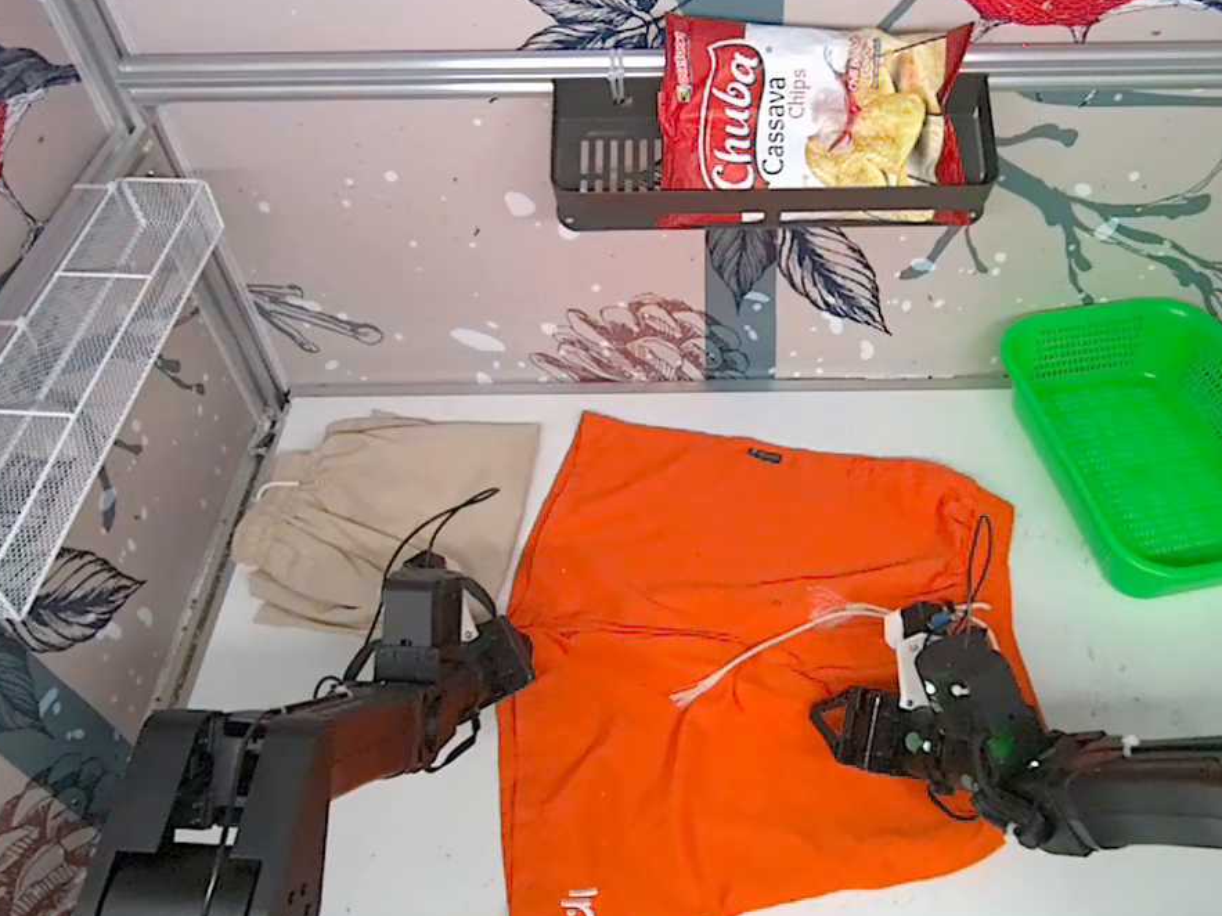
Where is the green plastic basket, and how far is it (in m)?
(1136, 417), 1.201 m
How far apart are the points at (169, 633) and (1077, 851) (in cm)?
91.8
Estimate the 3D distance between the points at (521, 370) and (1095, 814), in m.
0.854
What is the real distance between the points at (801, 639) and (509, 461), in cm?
38.4
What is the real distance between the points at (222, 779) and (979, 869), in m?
0.619
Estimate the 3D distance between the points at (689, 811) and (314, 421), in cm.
67.0
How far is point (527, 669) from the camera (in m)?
0.872
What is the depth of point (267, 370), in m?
1.230
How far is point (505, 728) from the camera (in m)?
0.945
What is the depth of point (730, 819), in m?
0.890
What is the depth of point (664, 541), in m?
1.080
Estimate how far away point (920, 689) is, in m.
0.753
